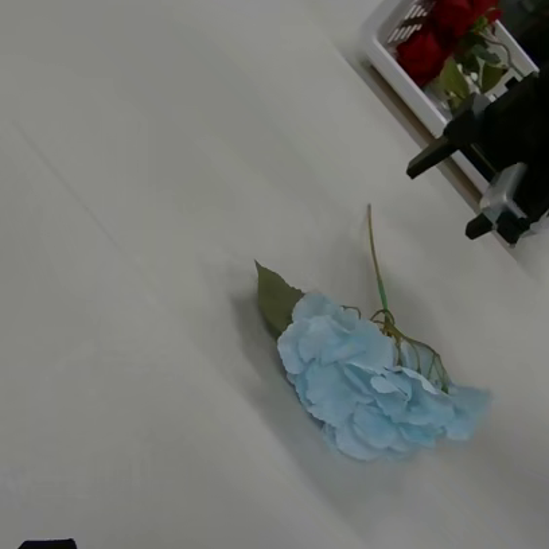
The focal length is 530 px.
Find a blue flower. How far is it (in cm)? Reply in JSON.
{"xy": [359, 393], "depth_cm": 36.8}
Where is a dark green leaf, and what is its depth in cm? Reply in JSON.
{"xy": [276, 300], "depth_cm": 40.7}
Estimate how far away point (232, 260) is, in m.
0.411
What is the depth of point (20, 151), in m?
0.346
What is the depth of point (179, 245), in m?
0.387
